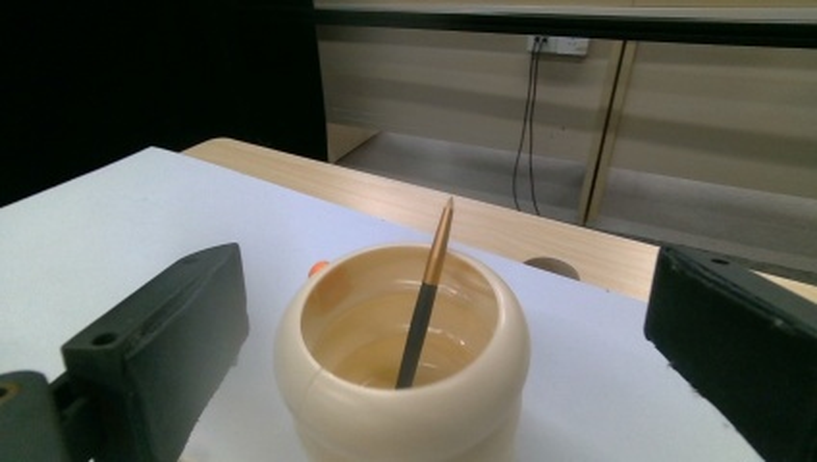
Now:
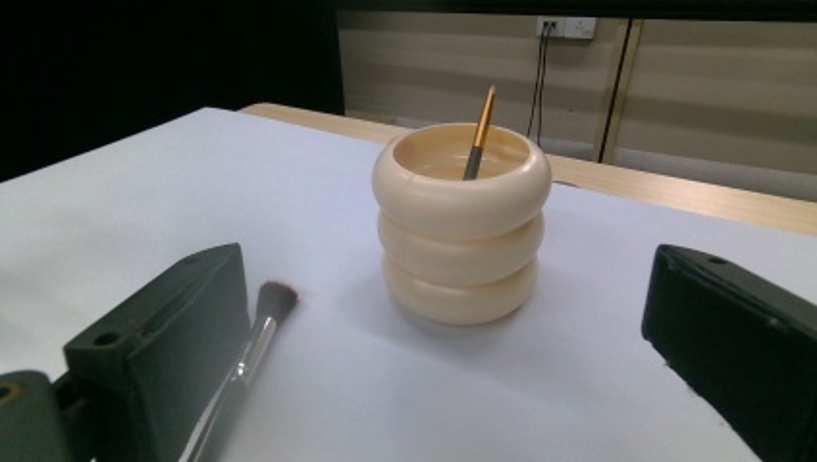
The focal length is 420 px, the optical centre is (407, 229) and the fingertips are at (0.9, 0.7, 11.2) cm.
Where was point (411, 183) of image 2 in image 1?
[315, 384]
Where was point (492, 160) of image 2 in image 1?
[451, 292]
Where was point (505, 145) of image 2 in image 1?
[468, 273]
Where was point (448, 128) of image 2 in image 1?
[394, 249]
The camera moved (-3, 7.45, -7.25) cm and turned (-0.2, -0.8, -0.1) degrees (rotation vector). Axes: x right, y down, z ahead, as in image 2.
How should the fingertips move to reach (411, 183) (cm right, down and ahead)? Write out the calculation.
In image 1: (315, 384)
Lens distortion: small
Corrected for the turn = (315, 384) rotated by (0.2, 0.8, 0.1) degrees = (321, 382)
Parallax in y = 382 - 183 = 199 px
Pixels from centre = 382 - 229 = 153 px
Depth = (focal length · move down - pixels from centre · move ahead) / parallax = (420 · 7.45 - 153 · (-7.25)) / 199 = (3129 - (-1109.25)) / 199 = 4238.25 / 199 = 21.3 cm
Right of the camera = (x - centre x) · depth / focal length = (411 - 407) · 21.3 / 420 = 0.2 cm
Down from the camera = (y - centre y) · depth / focal length = (183 - 229) · 21.3 / 420 = -2.3 cm
Offset = (right, down, depth) - fingertips = (0.2, -2.3, 21.3) - (0.9, 0.7, 11.2) = (-0.7, -3.0, 10.1) cm
Between the fingers? no
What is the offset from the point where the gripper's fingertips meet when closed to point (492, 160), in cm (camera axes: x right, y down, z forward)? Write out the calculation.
In image 1: (451, 292)
Lens distortion: small
Corrected for the turn = (451, 292) rotated by (0.2, 0.8, 0.1) degrees = (457, 291)
Parallax in y = 291 - 160 = 131 px
Pixels from centre = 291 - 229 = 62 px
Depth = (focal length · move down - pixels from centre · move ahead) / parallax = (420 · 7.45 - 62 · (-7.25)) / 131 = (3129 - (-449.5)) / 131 = 3578.5 / 131 = 27.3 cm
Right of the camera = (x - centre x) · depth / focal length = (492 - 407) · 27.3 / 420 = 5.5 cm
Down from the camera = (y - centre y) · depth / focal length = (160 - 229) · 27.3 / 420 = -4.5 cm
Offset = (right, down, depth) - fingertips = (5.5, -4.5, 27.3) - (0.9, 0.7, 11.2) = (4.6, -5.2, 16.1) cm
Between the fingers? no
